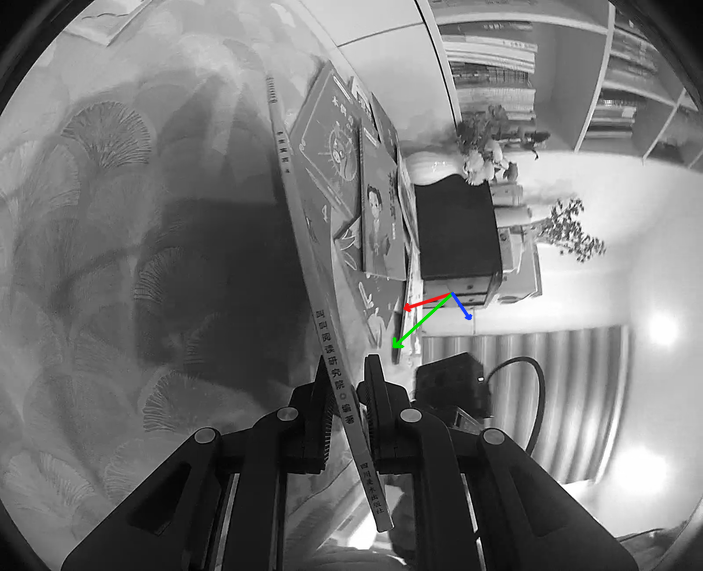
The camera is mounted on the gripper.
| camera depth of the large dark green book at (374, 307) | 0.358 meters |
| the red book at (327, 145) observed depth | 0.265 meters |
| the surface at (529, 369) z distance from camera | 1.587 meters |
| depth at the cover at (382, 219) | 0.379 meters |
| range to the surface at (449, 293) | 1.027 meters |
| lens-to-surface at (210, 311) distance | 0.139 meters |
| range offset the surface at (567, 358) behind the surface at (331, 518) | 1.209 meters |
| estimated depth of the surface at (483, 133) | 0.535 meters |
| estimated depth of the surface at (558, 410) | 1.413 meters |
